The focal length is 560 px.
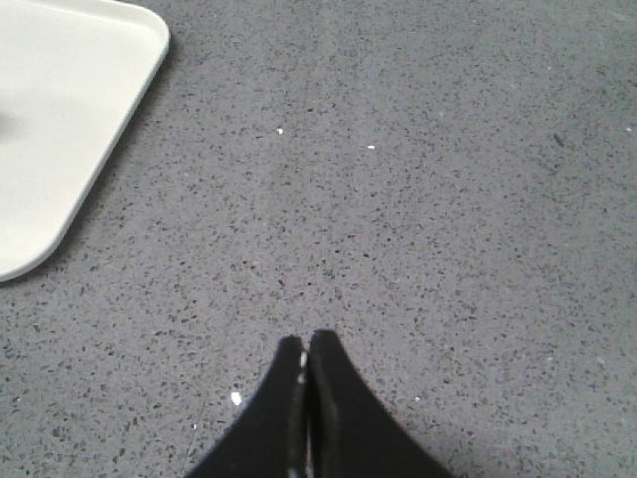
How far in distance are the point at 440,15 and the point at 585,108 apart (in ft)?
0.41

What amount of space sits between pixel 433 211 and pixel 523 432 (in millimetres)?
122

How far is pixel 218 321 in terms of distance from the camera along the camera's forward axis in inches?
10.59

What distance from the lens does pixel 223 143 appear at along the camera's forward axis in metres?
0.33

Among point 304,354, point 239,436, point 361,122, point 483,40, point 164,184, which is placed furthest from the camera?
point 483,40

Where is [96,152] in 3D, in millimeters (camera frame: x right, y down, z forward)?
(-126, -49, 316)

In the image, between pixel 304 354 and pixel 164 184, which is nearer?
pixel 304 354

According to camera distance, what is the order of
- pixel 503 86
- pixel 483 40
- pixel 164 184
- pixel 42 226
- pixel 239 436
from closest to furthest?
1. pixel 239 436
2. pixel 42 226
3. pixel 164 184
4. pixel 503 86
5. pixel 483 40

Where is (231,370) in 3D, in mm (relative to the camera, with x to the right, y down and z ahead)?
(-40, 60, 257)

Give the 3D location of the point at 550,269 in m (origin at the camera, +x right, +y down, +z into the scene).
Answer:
(0.124, 0.016, 0.305)

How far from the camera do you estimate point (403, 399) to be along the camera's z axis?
10.15 inches

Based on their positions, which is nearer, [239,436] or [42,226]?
[239,436]

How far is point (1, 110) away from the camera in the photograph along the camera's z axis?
32.7cm

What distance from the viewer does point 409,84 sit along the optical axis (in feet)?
1.24

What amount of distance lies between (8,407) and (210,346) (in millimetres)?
87

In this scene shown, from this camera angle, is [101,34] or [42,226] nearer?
[42,226]

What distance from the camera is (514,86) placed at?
1.267 feet

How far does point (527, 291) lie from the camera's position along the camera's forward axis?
0.30 m

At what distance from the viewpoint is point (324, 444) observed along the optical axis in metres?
0.08

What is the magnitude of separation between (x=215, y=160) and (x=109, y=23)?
0.463ft

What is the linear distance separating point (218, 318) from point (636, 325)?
8.26 inches

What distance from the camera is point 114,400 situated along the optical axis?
0.24 m

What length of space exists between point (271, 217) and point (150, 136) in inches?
3.60
